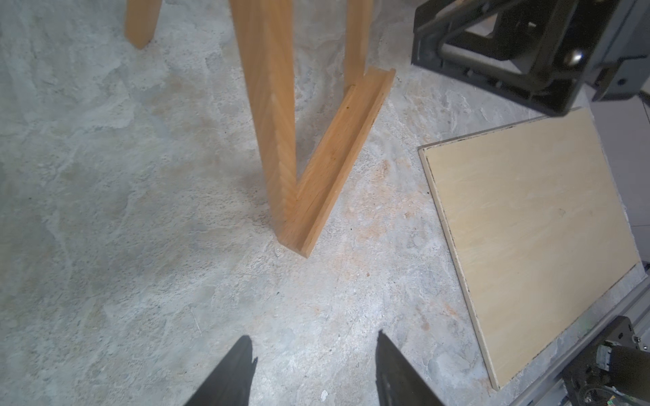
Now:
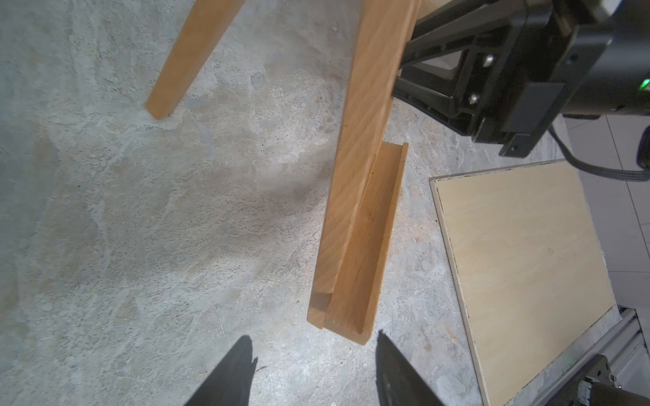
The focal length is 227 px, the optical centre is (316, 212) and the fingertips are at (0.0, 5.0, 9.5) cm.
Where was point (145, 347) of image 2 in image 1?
[119, 354]
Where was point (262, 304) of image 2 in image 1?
[239, 299]
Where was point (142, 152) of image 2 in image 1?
[93, 155]
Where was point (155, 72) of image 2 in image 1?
[99, 67]
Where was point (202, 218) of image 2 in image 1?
[166, 217]
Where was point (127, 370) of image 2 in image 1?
[103, 378]
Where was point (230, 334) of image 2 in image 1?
[207, 333]
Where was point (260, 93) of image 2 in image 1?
[217, 75]
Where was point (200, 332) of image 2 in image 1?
[176, 333]
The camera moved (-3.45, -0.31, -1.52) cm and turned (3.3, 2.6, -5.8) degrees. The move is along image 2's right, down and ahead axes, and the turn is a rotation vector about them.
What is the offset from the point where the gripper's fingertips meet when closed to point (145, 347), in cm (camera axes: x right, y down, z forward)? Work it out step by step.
Match in image 1: (119, 354)
Lens distortion: small
Corrected for the turn = (119, 354) rotated by (-3.3, -2.6, 5.8) degrees = (77, 357)
Parallax in x = 77 - 145 = -68 px
Pixels from centre = 77 - 316 = -239 px
Depth = (focal length * move right - pixels from centre * move ahead) / parallax = (227 * (-3.45) - (-239) * (-1.52)) / (-68) = (-783.15 - 363.28) / (-68) = -1146.43 / (-68) = 16.9 cm
Right of the camera ≈ -12.7 cm
Down from the camera ≈ 9.4 cm
Offset = (right, down, depth) - fingertips = (-12.7, 9.4, 16.9) - (0.0, 5.0, 9.5) = (-12.7, 4.4, 7.4) cm
If I closed now, would that point be between the fingertips? no
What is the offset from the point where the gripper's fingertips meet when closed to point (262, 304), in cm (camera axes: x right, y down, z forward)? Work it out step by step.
Match in image 1: (239, 299)
Lens distortion: small
Corrected for the turn = (239, 299) rotated by (-3.3, -2.6, 5.8) degrees = (216, 307)
Parallax in x = 216 - 262 = -46 px
Pixels from centre = 216 - 316 = -100 px
Depth = (focal length * move right - pixels from centre * move ahead) / parallax = (227 * (-3.45) - (-100) * (-1.52)) / (-46) = (-783.15 - 152) / (-46) = -935.15 / (-46) = 20.3 cm
Right of the camera ≈ -4.8 cm
Down from the camera ≈ 7.7 cm
Offset = (right, down, depth) - fingertips = (-4.8, 7.7, 20.3) - (0.0, 5.0, 9.5) = (-4.8, 2.7, 10.8) cm
If I closed now, would that point be between the fingertips? no
